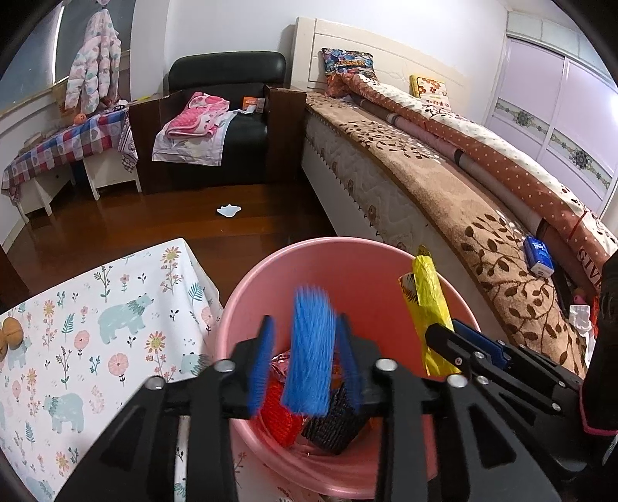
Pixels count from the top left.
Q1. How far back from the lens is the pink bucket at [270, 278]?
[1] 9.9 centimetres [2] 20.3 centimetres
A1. [2] 20.3 centimetres

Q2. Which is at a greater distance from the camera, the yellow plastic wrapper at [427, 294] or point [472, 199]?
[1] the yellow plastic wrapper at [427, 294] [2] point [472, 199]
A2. [2] point [472, 199]

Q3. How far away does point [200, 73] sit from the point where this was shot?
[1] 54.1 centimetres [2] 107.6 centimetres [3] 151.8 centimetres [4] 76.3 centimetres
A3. [2] 107.6 centimetres

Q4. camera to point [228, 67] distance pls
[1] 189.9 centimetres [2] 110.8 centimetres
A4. [2] 110.8 centimetres

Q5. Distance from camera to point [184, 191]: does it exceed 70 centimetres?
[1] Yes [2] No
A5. [1] Yes

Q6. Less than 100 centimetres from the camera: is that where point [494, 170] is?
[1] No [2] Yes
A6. [2] Yes

